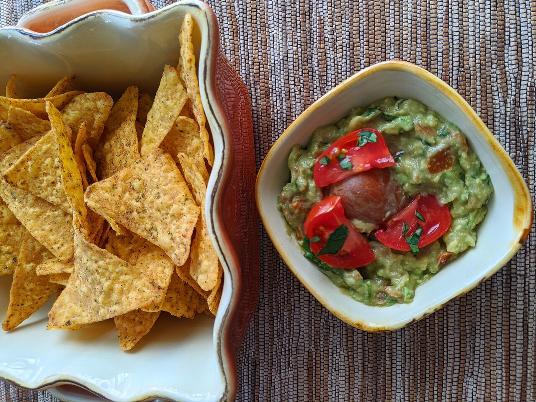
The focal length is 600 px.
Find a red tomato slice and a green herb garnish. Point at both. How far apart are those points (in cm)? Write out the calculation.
Red tomato slice: pixel (351, 157), depth ≈ 28.3 cm
Green herb garnish: pixel (335, 240), depth ≈ 28.6 cm
Offset across the image ≈ 4.0 cm
Depth offset = 28.6 - 28.3 = 0.3 cm
Distance = sqrt(offset across the image^2 + depth offset^2) = sqrt(4.0^2 + 0.3^2) = 4.0 cm
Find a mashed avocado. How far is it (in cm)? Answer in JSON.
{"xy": [415, 178], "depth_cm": 27.6}
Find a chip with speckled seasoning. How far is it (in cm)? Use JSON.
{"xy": [150, 203], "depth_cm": 30.4}
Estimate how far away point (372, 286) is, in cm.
29.5
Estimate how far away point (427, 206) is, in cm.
28.4
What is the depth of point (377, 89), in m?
0.288
